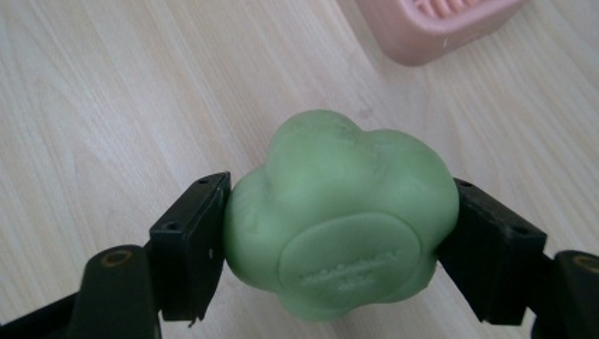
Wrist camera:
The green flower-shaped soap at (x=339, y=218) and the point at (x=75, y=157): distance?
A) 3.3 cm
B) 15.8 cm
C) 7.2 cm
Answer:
B
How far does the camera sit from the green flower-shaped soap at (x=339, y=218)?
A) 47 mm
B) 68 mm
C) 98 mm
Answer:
B
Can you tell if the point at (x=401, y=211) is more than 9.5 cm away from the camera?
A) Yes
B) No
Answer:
B
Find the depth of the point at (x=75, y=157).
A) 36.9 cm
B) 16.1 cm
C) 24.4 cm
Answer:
B
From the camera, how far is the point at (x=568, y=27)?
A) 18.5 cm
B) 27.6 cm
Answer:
A
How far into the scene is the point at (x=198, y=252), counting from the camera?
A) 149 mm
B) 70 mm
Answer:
B
